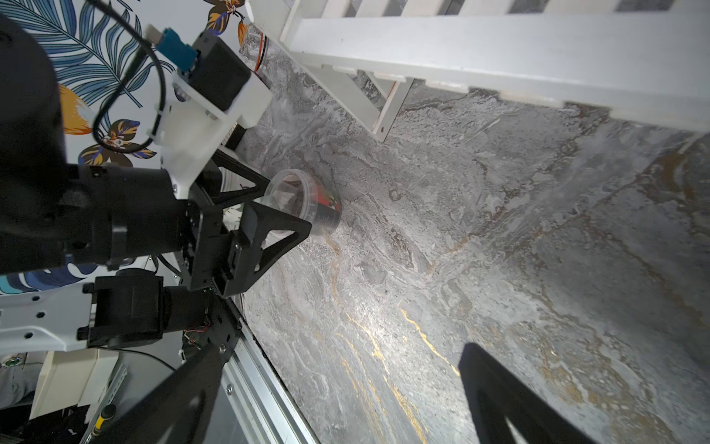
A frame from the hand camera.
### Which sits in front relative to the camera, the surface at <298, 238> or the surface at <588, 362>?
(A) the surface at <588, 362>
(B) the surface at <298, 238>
(A) the surface at <588, 362>

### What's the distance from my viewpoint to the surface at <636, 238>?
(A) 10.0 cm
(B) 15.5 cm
(B) 15.5 cm

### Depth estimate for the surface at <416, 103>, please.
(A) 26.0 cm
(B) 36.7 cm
(A) 26.0 cm

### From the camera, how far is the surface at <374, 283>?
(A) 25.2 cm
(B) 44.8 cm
(A) 25.2 cm

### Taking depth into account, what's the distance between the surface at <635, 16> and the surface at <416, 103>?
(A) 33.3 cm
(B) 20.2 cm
(B) 20.2 cm

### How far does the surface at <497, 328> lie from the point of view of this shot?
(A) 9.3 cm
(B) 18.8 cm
(B) 18.8 cm

